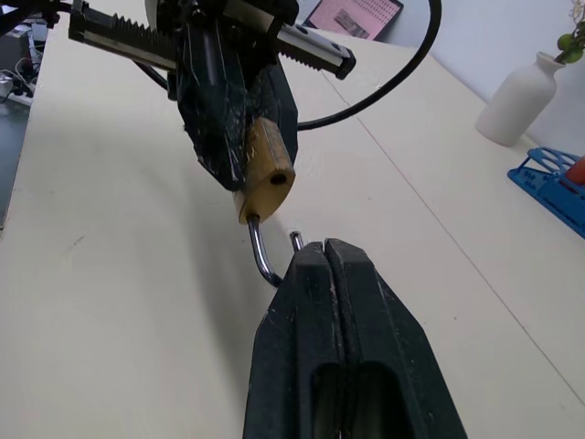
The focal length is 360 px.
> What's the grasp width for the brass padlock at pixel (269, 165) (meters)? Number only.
0.014
